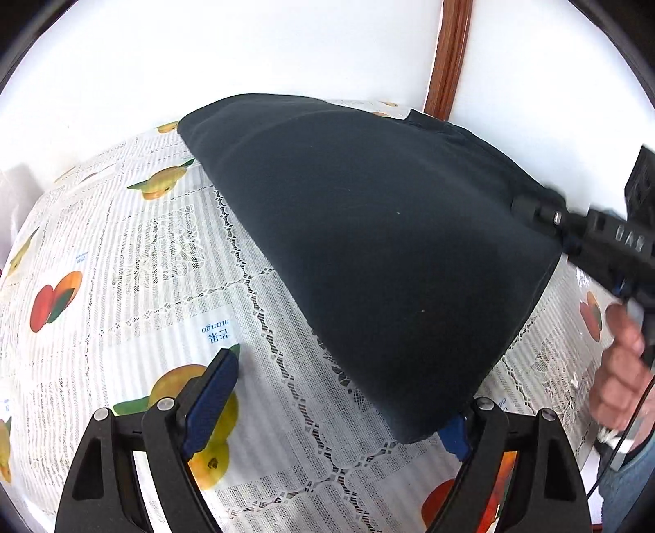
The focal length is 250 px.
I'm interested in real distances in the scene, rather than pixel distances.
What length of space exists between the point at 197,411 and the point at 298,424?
49mm

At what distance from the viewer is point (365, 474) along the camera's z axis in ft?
0.285

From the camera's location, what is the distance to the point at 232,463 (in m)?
0.086

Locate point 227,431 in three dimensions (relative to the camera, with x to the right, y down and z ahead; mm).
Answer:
(-44, 67, 95)

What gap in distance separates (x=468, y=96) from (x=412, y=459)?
0.740m

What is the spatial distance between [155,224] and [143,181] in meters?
0.107

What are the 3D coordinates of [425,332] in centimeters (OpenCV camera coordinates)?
(4.0, 1.9, 9.2)

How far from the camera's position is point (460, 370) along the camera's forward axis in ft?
0.276

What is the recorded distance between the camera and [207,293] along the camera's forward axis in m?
0.138

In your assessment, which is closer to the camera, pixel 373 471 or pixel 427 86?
pixel 373 471

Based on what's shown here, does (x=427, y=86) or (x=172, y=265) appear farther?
(x=427, y=86)

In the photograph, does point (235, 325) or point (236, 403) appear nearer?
point (236, 403)

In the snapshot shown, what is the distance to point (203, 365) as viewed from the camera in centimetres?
11.3

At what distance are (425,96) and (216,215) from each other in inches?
27.59

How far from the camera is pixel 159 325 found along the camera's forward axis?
123 millimetres

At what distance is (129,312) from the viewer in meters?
0.125

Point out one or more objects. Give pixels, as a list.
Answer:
- fruit-print lace tablecloth (135,263)
- dark navy sweatshirt (381,242)

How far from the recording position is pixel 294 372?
115 mm
